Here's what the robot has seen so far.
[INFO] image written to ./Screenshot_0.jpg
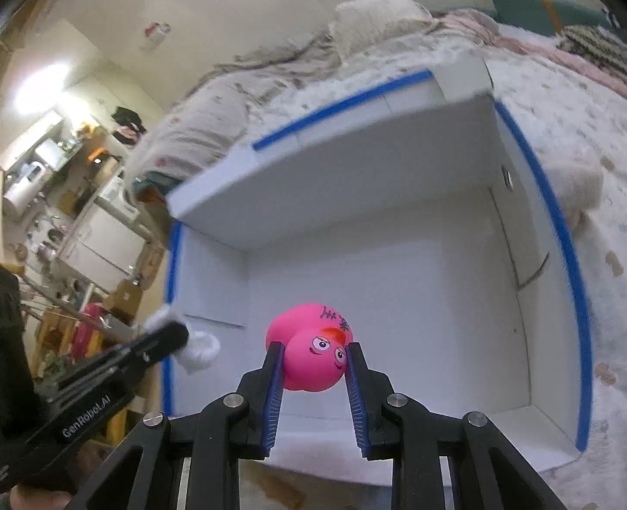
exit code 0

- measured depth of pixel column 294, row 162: 21.6cm.
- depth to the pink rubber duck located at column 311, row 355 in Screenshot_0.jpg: 10.4cm.
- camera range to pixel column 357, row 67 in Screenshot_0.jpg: 72.8cm.
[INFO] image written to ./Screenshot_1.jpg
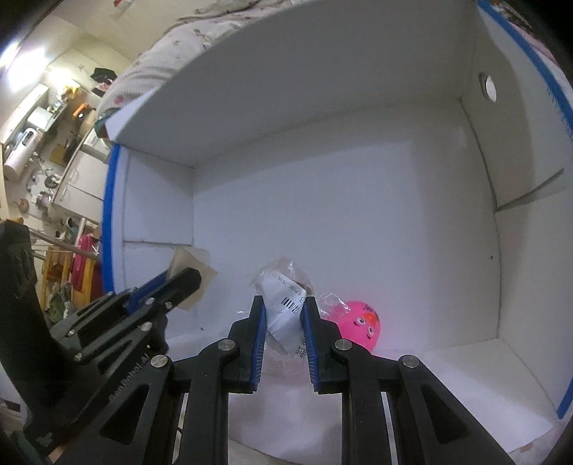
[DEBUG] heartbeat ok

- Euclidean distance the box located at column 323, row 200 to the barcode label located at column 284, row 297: 9.9cm.
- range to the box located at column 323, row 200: 18.2cm.
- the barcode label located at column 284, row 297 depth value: 11.8cm.
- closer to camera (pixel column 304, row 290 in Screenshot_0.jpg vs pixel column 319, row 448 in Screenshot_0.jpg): Pixel column 319, row 448 in Screenshot_0.jpg.
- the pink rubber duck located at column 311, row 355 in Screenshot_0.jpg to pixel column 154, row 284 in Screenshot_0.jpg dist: 219.2cm.
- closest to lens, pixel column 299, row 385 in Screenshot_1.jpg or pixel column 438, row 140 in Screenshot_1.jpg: Pixel column 438, row 140 in Screenshot_1.jpg.
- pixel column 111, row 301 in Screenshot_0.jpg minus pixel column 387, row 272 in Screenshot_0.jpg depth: 143.2cm.
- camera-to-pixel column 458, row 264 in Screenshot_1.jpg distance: 12.9cm.
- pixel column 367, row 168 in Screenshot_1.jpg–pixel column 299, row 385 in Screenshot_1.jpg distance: 19.8cm.
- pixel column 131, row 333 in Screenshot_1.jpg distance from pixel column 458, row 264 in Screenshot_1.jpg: 21.7cm.
